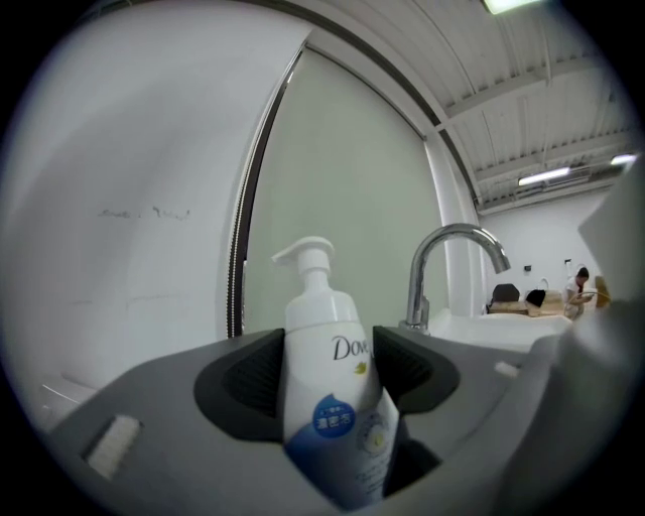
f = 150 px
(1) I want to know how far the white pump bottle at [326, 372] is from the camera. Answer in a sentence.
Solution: The distance from the camera to the white pump bottle at [326, 372] is 60 millimetres.
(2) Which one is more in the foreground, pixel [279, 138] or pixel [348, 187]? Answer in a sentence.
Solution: The nearer to the camera, of pixel [279, 138] and pixel [348, 187], is pixel [279, 138].
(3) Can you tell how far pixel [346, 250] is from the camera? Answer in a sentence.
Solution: The estimated depth of pixel [346, 250] from the camera is 407 millimetres.
